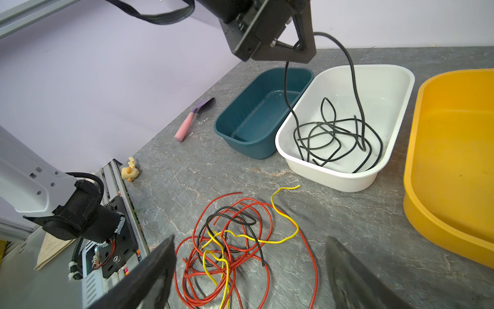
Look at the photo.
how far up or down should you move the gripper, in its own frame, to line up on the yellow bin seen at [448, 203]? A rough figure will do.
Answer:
Shift 7 centimeters down.
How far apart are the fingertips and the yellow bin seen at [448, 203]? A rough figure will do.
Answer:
About 28 centimeters straight-line.
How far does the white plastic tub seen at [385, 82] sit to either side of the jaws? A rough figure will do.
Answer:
From here, 26 centimeters right.
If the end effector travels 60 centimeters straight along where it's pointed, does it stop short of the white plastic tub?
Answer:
No.
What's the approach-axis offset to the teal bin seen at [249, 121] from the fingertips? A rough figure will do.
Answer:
Close to 39 centimeters.
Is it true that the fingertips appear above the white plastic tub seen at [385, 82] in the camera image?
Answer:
No.
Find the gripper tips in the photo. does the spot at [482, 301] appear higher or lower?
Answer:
The spot at [482, 301] is lower in the photo.
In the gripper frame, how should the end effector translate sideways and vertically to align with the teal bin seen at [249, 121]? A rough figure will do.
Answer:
It's 1 centimeter right and 6 centimeters down.
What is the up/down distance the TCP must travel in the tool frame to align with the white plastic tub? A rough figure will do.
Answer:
Go 5 centimeters up.
